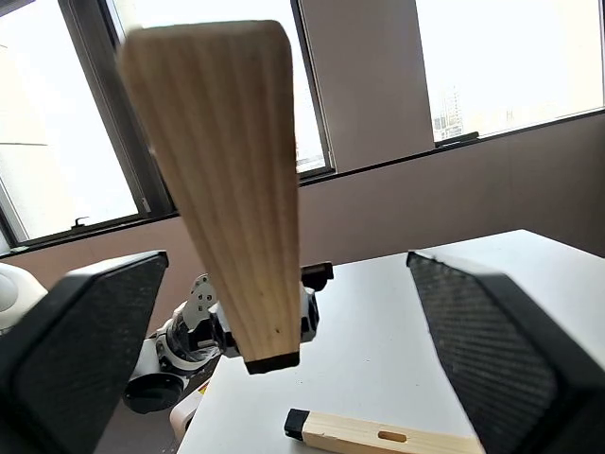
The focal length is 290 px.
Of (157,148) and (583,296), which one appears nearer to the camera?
(157,148)

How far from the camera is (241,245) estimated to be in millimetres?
79

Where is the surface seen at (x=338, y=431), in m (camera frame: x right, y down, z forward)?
(0.053, 0.219, 0.335)

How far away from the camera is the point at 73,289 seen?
0.063 metres

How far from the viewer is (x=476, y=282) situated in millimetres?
61

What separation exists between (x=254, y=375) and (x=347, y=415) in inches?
6.99

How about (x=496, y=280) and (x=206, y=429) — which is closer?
(x=496, y=280)

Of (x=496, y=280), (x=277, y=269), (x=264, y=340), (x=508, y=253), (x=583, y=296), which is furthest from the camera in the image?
(x=508, y=253)

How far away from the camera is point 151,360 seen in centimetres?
33.1

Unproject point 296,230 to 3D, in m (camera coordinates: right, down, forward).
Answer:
(0.001, -0.004, 0.080)

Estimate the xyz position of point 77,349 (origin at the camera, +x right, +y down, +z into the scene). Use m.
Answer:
(-0.046, 0.022, 0.061)

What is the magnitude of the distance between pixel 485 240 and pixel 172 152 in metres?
0.874

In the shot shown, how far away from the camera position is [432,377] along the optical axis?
39.6 cm

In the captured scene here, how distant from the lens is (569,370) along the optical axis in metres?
0.044

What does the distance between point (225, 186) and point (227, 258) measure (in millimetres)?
23

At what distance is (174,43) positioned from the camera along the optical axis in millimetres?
51

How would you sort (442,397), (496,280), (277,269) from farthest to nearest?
1. (442,397)
2. (277,269)
3. (496,280)

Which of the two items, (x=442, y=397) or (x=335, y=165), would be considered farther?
(x=335, y=165)

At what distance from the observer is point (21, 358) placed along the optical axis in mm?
48

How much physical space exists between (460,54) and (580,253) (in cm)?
114.9

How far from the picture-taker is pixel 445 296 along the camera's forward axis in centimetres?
7.5

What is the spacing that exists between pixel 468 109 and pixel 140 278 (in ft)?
5.512
